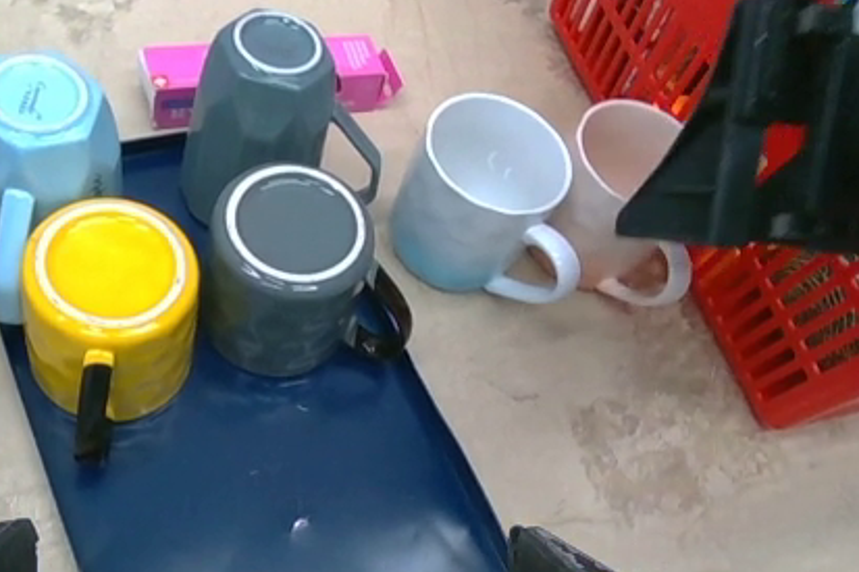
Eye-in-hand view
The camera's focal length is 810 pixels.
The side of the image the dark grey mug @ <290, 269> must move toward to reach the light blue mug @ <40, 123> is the left.
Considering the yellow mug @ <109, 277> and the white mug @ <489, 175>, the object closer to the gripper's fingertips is the yellow mug.
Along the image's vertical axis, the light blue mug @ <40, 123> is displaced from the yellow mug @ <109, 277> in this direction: up.
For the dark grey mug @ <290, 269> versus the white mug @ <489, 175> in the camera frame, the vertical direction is down.
